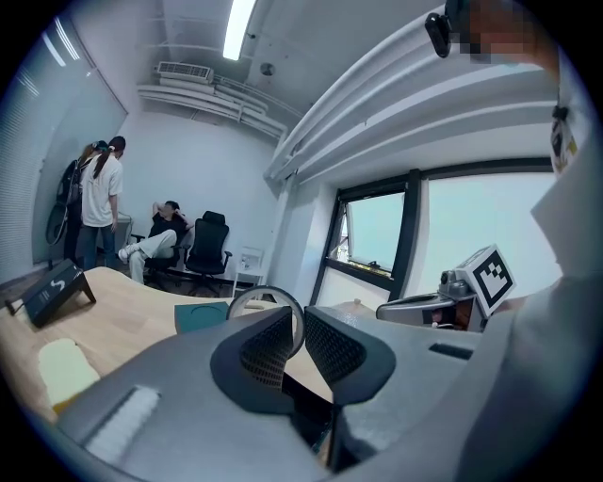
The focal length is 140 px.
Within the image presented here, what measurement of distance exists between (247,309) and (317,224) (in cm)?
129.7

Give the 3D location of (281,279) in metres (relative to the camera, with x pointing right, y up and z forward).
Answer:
(-0.284, -0.594, 2.023)

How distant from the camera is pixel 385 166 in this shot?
99.9cm

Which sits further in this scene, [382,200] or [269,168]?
[269,168]

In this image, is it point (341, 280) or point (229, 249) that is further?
point (229, 249)

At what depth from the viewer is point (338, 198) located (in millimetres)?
1703

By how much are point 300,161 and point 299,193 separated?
0.629 metres

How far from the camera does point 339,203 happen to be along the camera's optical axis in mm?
1702

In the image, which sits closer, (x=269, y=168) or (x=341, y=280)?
(x=341, y=280)

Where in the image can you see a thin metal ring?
(265,289)

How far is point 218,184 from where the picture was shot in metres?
2.069

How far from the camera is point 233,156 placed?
2131 mm

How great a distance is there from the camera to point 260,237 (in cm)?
251.1

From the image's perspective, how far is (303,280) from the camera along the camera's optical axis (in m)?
1.630

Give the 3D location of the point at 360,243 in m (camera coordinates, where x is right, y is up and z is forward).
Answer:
(0.731, -0.057, 1.662)

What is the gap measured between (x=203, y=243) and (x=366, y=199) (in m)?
2.265

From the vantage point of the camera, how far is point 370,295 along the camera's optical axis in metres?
1.123

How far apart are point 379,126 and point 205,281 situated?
2673 millimetres
